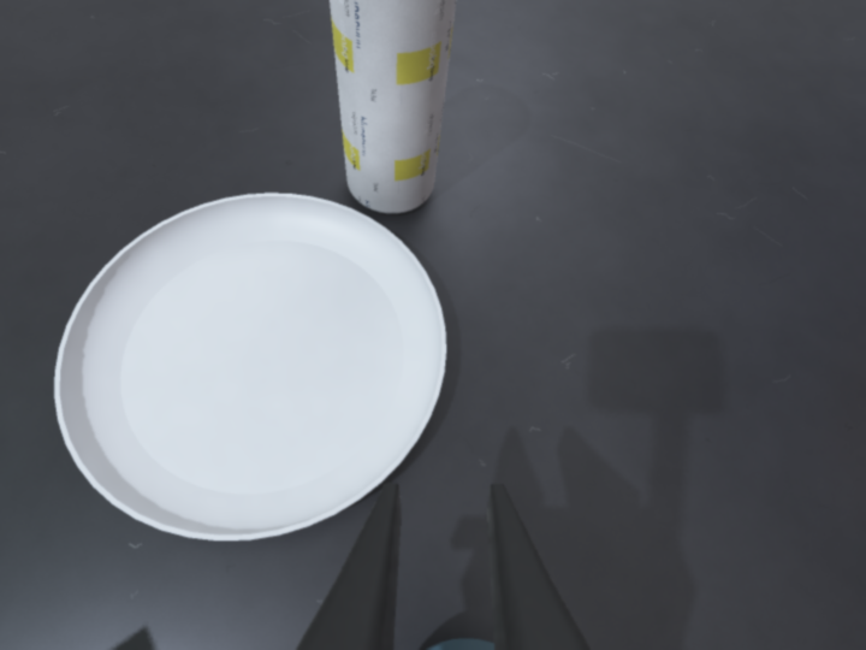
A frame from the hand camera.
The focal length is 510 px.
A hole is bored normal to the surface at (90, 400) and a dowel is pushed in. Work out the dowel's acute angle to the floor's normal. 32 degrees
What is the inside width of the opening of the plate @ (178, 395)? 17 centimetres
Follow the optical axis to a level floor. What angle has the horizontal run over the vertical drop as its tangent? 27 degrees
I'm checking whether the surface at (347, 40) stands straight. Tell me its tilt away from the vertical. 0 degrees
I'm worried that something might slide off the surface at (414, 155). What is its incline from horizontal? 90 degrees
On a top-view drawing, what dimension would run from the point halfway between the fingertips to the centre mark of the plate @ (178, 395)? 11 centimetres
